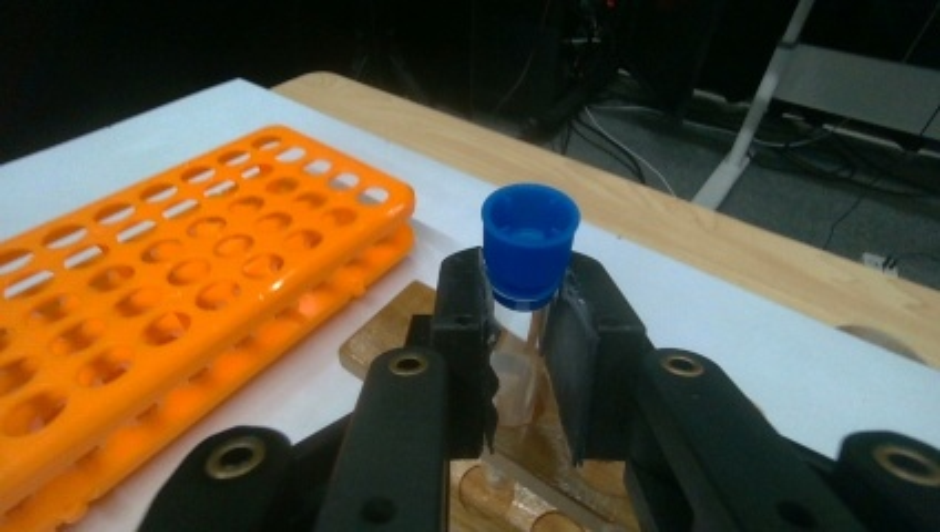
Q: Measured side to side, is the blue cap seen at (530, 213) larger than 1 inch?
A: no
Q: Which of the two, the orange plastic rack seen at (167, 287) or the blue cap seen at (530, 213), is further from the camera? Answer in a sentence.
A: The orange plastic rack is farther.
